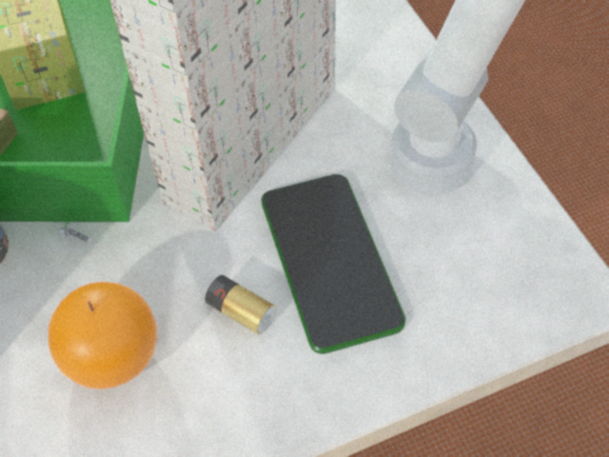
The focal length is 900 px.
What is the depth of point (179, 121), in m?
0.65
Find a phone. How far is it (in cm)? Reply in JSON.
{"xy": [331, 264], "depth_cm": 71.9}
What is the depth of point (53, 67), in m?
0.81
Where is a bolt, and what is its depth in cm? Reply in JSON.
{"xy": [69, 230], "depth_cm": 74.5}
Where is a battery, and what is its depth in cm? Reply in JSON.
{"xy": [240, 304], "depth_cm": 68.0}
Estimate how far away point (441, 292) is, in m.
0.71
